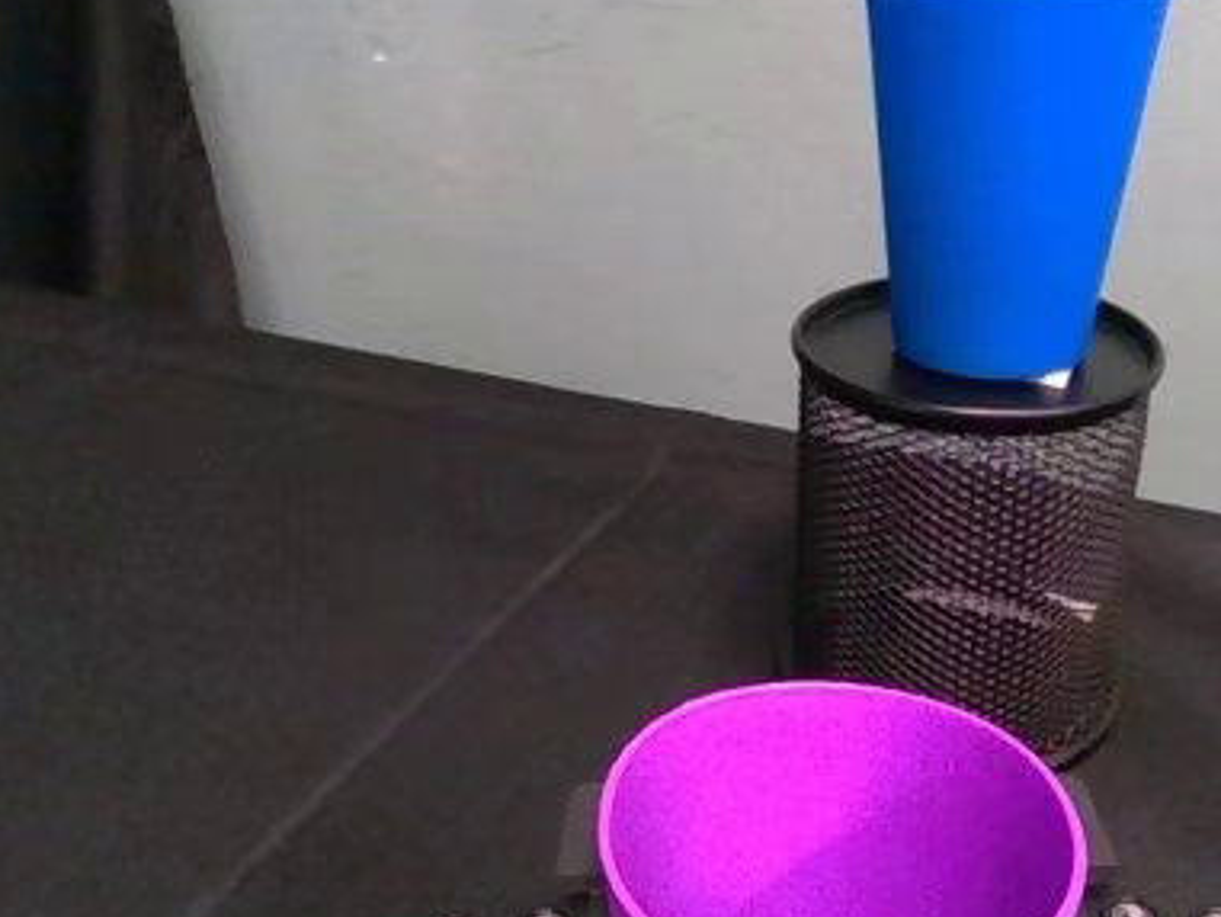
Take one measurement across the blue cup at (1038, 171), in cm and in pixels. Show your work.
Real span ≈ 5.0 cm
Opposite edges: (882, 171), (1126, 171)
Span in pixels = 1126 - 882 = 244 px
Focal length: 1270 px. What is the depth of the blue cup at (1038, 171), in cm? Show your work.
Depth = focal length * real span / span in pixels = 1270 * 5.0 / 244 = 26.0 cm
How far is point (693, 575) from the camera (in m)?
0.380
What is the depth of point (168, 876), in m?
0.268
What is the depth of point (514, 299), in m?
0.870
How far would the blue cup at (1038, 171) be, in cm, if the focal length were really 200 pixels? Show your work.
Depth = focal length * real span / span in pixels = 200 * 5.0 / 244 = 4.1 cm
